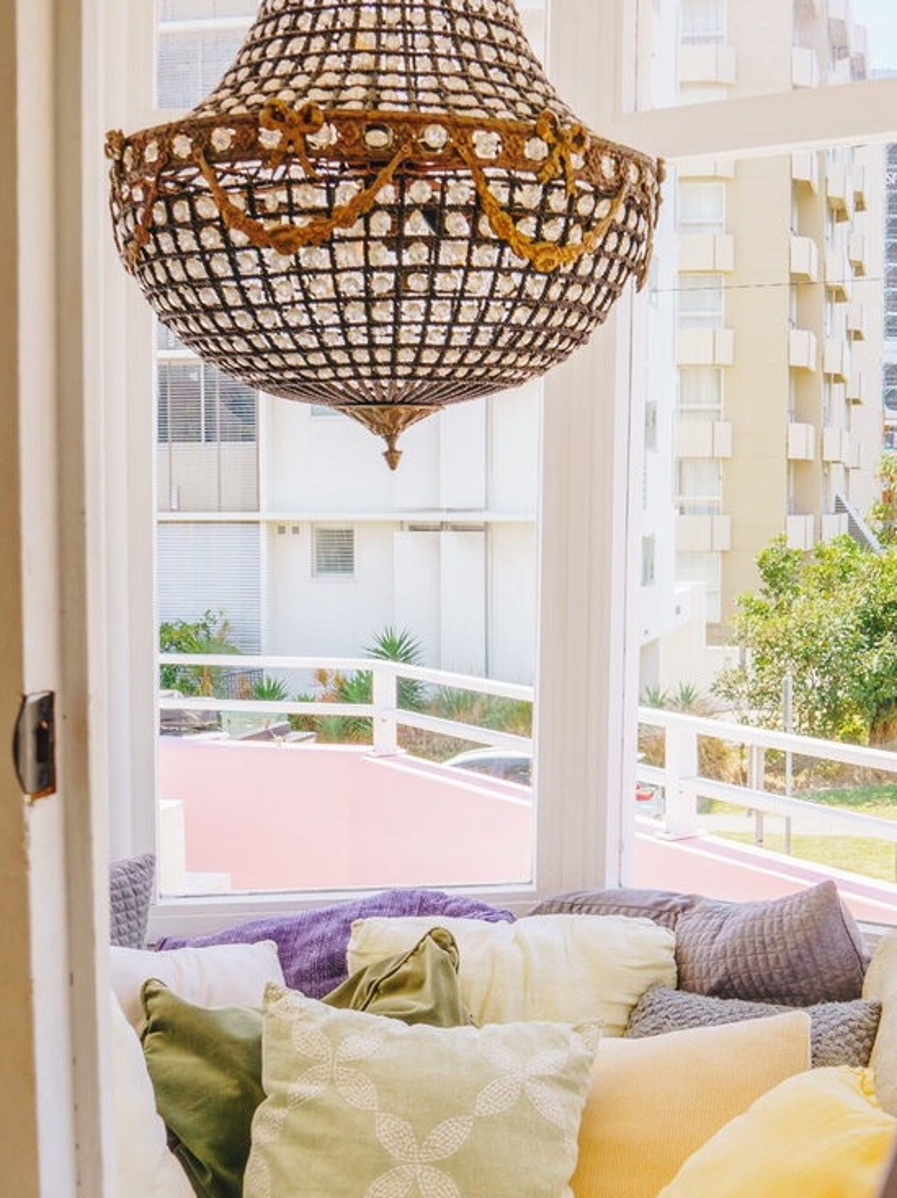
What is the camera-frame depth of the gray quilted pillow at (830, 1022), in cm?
209.4
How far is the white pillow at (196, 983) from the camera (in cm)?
218.4
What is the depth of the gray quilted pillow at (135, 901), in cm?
234.2
